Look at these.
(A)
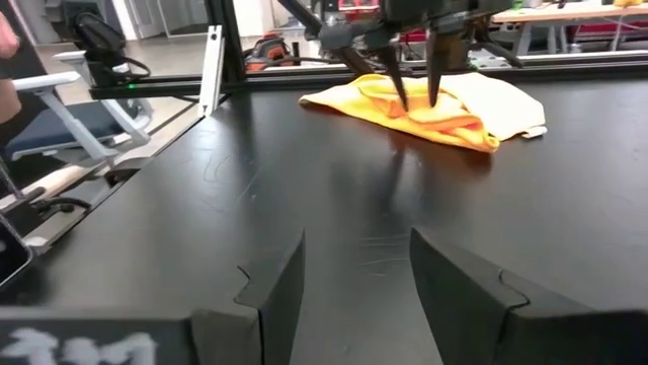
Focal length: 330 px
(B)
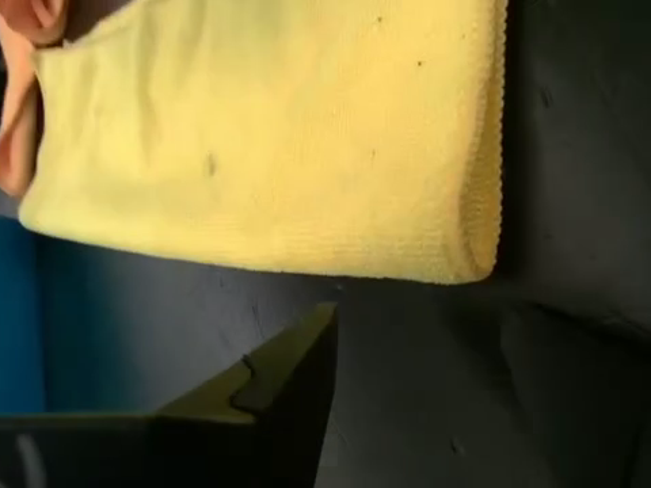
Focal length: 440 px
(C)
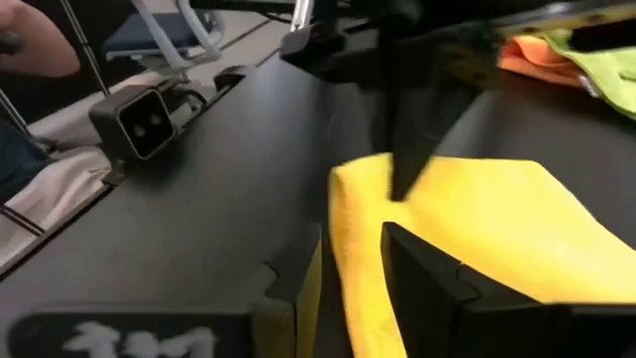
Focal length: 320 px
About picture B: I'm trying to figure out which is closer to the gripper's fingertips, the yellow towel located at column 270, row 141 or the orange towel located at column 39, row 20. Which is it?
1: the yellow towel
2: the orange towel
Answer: 1: the yellow towel
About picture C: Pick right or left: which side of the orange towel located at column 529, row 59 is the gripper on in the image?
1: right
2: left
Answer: 2: left
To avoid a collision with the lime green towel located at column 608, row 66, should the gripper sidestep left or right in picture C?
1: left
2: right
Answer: 1: left
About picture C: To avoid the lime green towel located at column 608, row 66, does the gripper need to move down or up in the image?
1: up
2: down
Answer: 2: down
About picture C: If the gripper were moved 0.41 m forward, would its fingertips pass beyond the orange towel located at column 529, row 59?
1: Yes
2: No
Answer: 1: Yes
